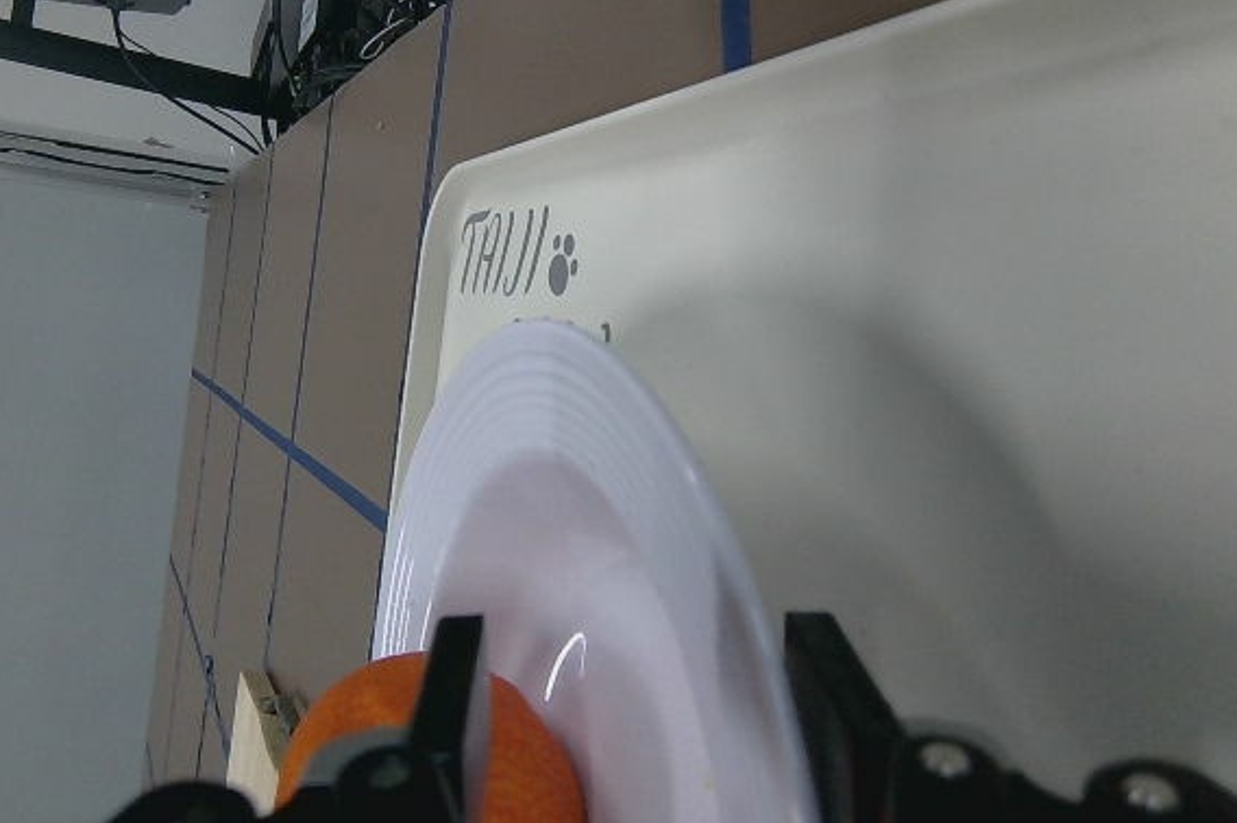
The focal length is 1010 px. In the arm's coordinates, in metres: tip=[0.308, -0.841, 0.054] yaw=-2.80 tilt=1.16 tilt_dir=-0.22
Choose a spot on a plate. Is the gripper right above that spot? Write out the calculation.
Plate: pixel (560, 514)
Where the gripper would land: (699, 672)
Offset right in the picture ≈ -0.072 m
Offset up in the picture ≈ 0.039 m
Picture right, in the arm's axes = (cos(yaw), sin(yaw)) = (cos(-2.80), sin(-2.80)) = (-0.942, -0.335)
Picture up, in the arm's axes = (-sin(yaw), cos(yaw)) = (0.335, -0.942)
Move = offset right × picture right + offset up × picture up = -0.072 × (-0.942, -0.335) + 0.039 × (0.335, -0.942) = (0.081, -0.013) m
Target = tip + move = (0.308, -0.841) + (0.081, -0.013) = (0.389, -0.854) m
Distance to move = √(0.081² + (-0.013)²) = 0.082 m
Lined up (within 0.02 m)? 0.082 ≥ 0.02, so no
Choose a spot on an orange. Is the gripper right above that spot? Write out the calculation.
Orange: pixel (532, 780)
Where the gripper would land: (699, 672)
Offset right in the picture ≈ -0.082 m
Offset up in the picture ≈ -0.019 m
Picture right, in the arm's axes = (cos(yaw), sin(yaw)) = (cos(-2.80), sin(-2.80)) = (-0.942, -0.335)
Picture up, in the arm's axes = (-sin(yaw), cos(yaw)) = (0.335, -0.942)
Move = offset right × picture right + offset up × picture up = -0.082 × (-0.942, -0.335) + (-0.019) × (0.335, -0.942) = (0.071, 0.045) m
Target = tip + move = (0.308, -0.841) + (0.071, 0.045) = (0.379, -0.796) m
Distance to move = √(0.071² + 0.045²) = 0.084 m
Lined up (within 0.02 m)? 0.084 ≥ 0.02, so no
